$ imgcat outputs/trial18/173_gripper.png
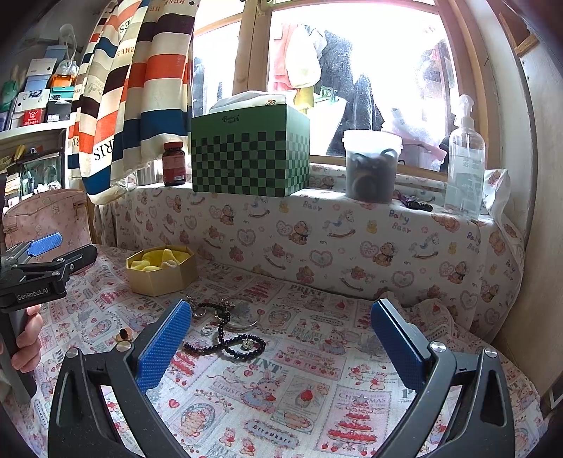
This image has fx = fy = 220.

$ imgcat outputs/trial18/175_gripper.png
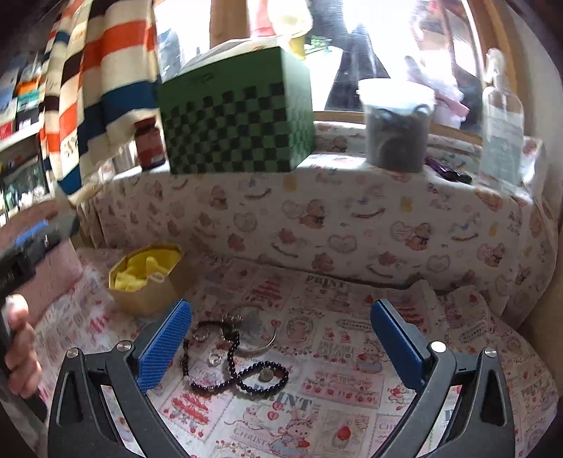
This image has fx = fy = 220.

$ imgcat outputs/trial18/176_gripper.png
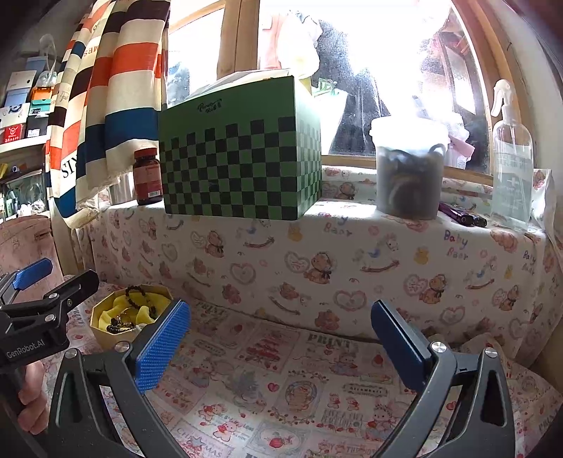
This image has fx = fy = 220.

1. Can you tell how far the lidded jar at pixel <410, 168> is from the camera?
181 mm
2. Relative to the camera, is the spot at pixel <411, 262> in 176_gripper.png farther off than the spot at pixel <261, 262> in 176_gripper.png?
no
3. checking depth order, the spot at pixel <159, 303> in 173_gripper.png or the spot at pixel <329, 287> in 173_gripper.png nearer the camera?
the spot at pixel <159, 303> in 173_gripper.png
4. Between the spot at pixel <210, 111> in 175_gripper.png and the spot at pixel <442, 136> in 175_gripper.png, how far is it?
341 mm
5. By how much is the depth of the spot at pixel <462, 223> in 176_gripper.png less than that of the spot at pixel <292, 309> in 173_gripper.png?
111 mm
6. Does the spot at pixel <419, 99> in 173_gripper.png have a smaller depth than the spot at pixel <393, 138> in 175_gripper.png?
no
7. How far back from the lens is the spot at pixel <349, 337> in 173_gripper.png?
229 mm
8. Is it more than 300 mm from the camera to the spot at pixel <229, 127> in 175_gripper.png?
no
